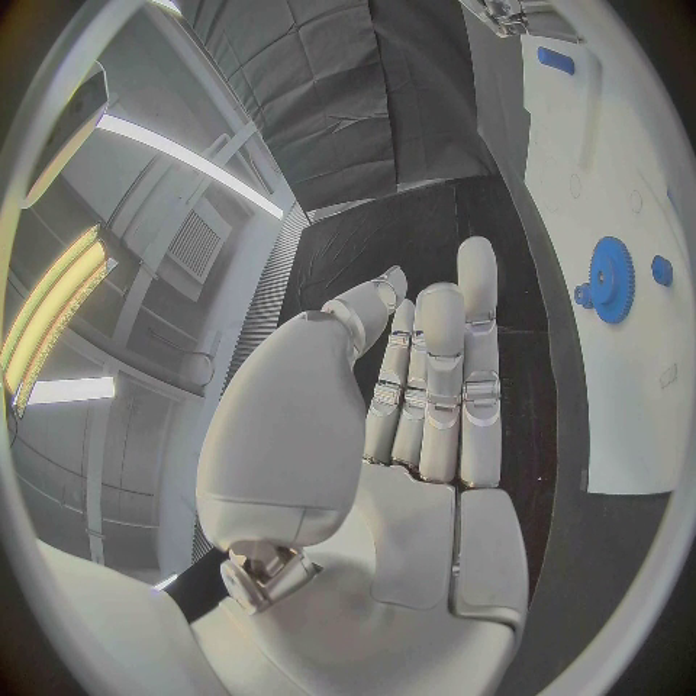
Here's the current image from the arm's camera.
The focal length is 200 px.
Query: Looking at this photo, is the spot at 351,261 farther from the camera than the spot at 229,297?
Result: no
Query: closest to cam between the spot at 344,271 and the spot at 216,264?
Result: the spot at 344,271
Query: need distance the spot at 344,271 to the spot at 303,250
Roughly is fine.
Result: 2ft
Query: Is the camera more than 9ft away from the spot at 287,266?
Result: no
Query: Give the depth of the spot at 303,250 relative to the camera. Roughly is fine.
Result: 5ft
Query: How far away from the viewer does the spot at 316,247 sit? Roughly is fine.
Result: 5ft
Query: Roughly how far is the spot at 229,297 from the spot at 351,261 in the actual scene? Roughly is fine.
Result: 4ft
